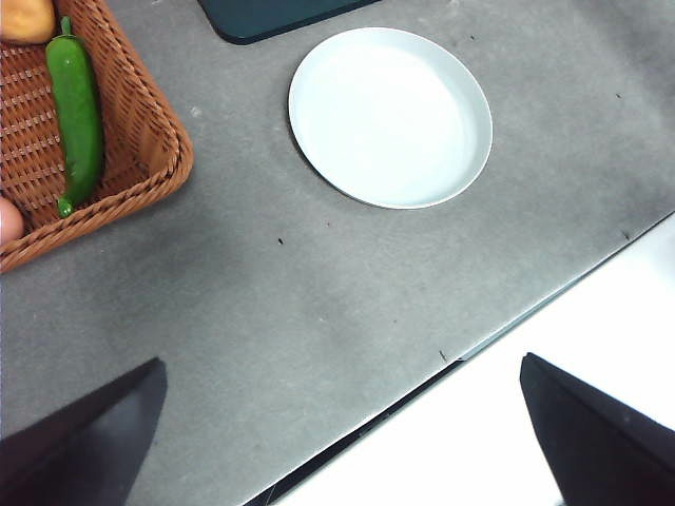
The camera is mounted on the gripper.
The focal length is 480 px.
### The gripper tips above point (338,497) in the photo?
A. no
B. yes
B.

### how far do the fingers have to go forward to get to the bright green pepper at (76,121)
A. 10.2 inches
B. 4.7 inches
A.

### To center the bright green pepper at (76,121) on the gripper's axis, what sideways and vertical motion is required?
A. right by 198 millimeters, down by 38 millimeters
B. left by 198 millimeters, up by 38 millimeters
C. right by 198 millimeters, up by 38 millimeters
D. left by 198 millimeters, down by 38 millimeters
B.

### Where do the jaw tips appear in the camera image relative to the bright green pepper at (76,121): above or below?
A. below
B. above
A.

